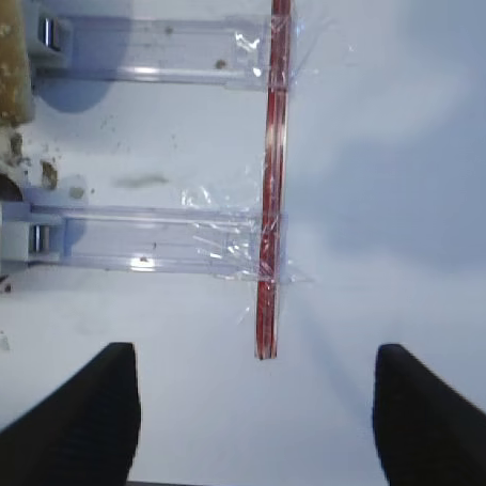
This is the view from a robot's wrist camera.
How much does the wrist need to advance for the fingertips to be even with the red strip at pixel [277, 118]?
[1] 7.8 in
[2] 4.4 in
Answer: 1
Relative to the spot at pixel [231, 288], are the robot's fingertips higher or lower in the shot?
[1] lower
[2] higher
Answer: 1
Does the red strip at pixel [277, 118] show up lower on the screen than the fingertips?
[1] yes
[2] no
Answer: 2
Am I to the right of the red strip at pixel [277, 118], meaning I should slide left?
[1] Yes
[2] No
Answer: 2
